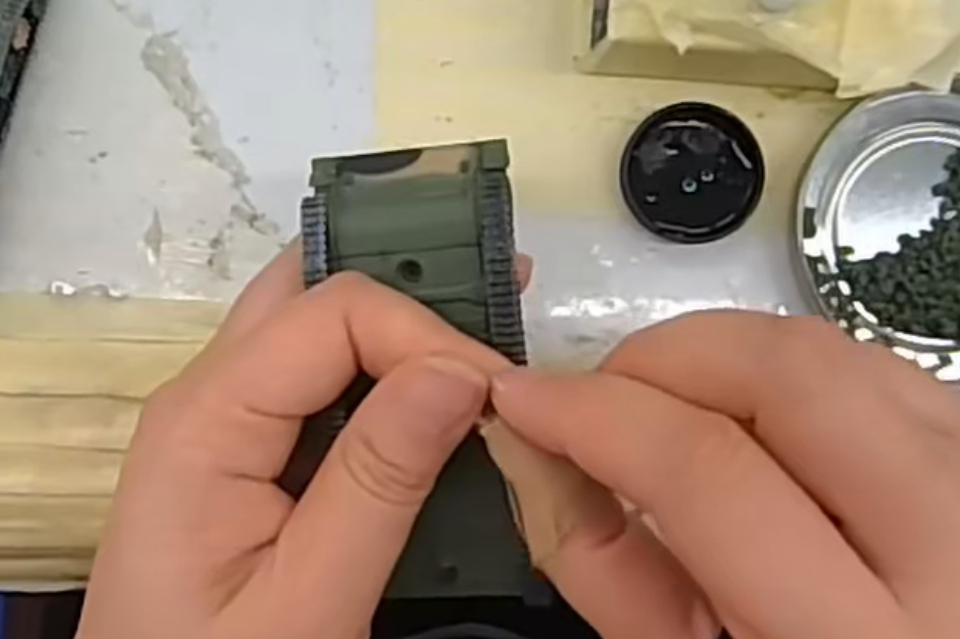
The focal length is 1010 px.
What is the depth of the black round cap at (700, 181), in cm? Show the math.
Opposite edges: (618, 173), (765, 173)
Actual size ≈ 3.8 cm
Apparent size = 765 − 618 = 147 px
Distance = focal length × actual size / apparent size = 1010 × 3.8 / 147 = 26.1 cm
